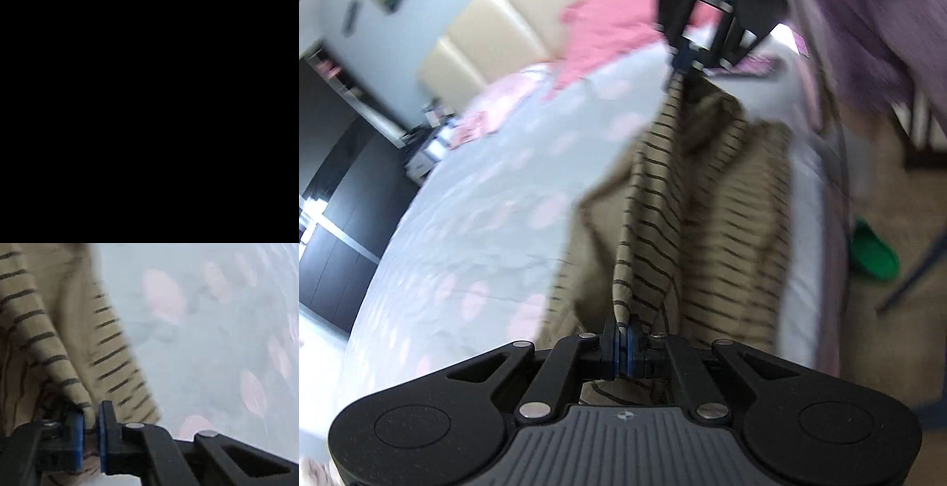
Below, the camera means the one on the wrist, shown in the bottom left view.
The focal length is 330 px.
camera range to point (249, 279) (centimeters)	62.2
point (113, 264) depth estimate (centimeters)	36.9
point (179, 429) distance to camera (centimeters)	34.2
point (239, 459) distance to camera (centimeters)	8.3
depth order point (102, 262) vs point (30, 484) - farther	point (102, 262)
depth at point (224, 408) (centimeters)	40.9
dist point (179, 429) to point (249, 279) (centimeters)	39.5
